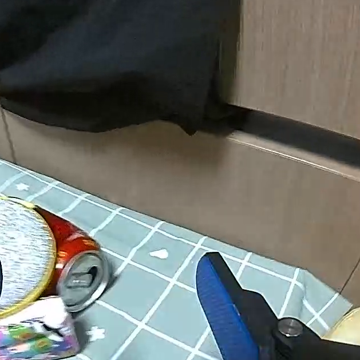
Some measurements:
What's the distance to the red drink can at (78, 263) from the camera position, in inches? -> Roughly 9.6 in.
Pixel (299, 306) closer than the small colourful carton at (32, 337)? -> no
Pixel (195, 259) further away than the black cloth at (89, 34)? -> yes
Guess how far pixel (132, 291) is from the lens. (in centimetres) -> Around 28.2 cm.
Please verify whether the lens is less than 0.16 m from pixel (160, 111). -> no
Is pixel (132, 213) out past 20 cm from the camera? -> yes
